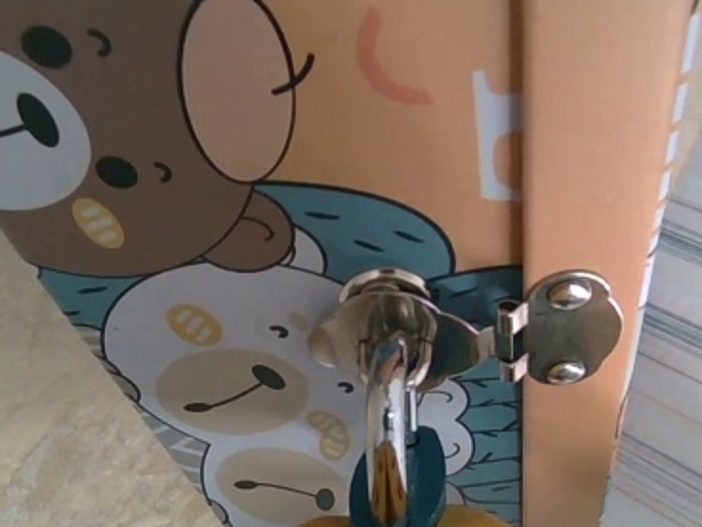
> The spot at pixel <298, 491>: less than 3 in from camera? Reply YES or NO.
NO
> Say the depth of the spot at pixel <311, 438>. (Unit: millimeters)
It's about 121 mm away.
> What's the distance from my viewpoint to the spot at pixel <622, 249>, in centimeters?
The camera is 8.5 cm from the spot at pixel <622, 249>.
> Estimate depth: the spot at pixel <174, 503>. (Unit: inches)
That's 10.6 in.
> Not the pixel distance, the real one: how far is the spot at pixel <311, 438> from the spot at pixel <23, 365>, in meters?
Somewhere around 0.109 m.
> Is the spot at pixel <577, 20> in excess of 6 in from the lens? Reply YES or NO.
NO
